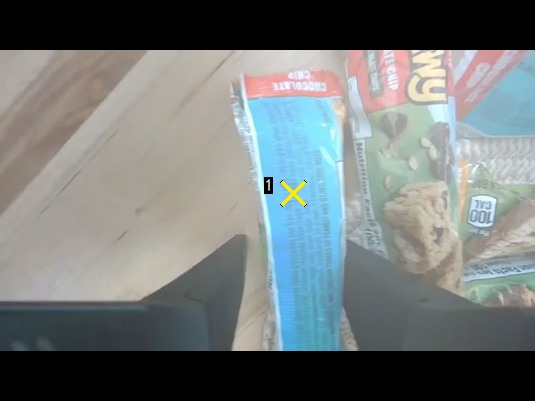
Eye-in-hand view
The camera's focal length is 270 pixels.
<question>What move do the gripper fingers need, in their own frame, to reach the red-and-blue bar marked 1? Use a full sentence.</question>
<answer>The TCP reaches the red-and-blue bar marked 1 after a tool-frame translation of 0.4 cm to the left, 3.4 cm up and 3.1 cm back.</answer>
